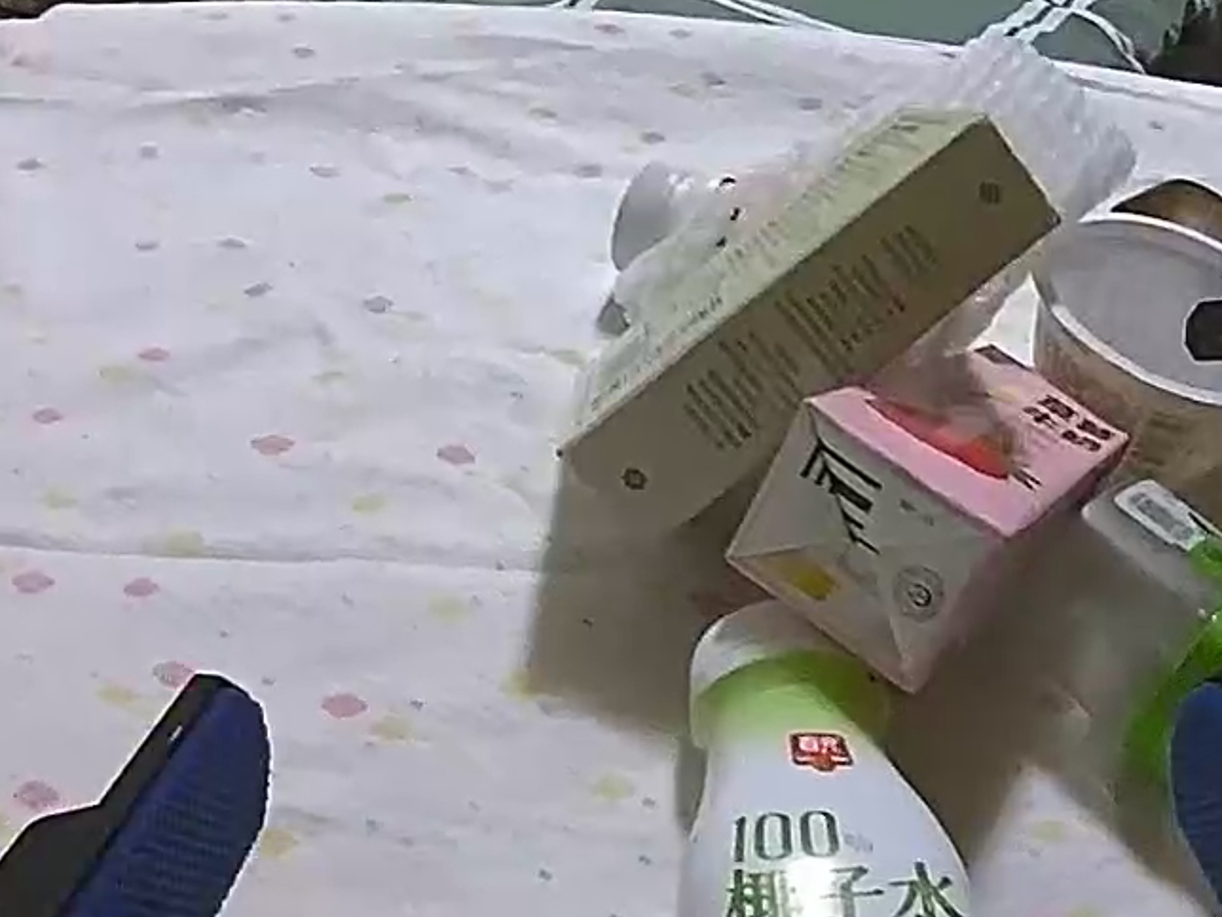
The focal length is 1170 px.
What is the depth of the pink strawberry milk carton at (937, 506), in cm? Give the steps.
Physical size ≈ 4.9 cm
Edges: (801, 406), (1013, 562)
Apparent size = √((1013 − 801)² + (562 − 406)²) = 263 px
Distance = focal length × physical size / apparent size = 1170 × 4.9 / 263 = 21.8 cm
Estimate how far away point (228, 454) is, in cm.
29.2
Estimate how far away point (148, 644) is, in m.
0.242
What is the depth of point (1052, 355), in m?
0.321
